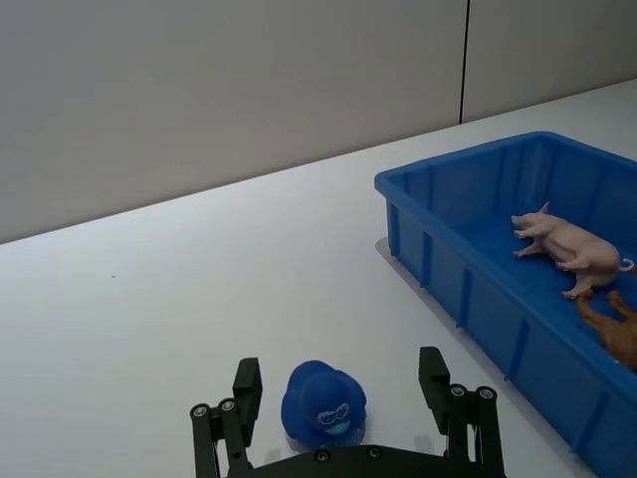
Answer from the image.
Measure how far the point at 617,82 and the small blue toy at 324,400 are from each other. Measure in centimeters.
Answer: 79.1 cm.
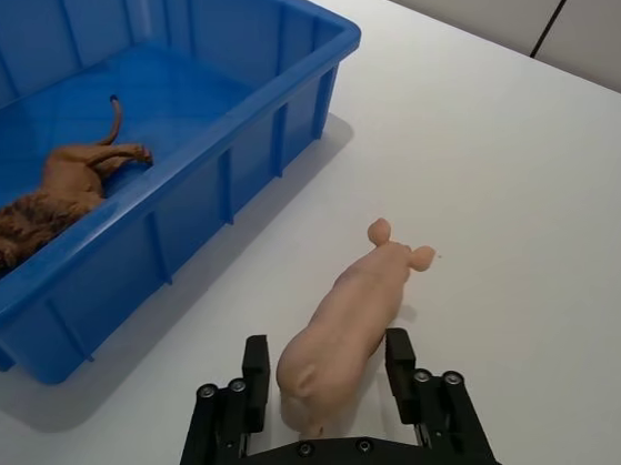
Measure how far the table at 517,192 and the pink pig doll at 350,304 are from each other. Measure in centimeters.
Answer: 18.4 cm.
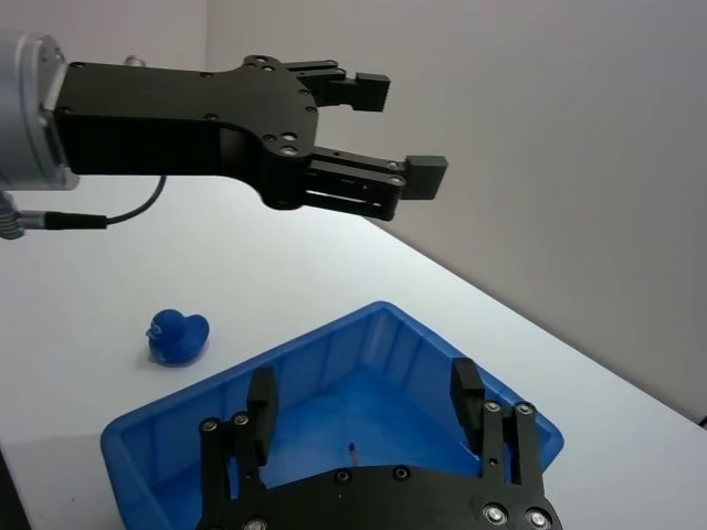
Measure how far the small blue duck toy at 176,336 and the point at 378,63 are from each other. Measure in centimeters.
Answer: 45.3 cm.
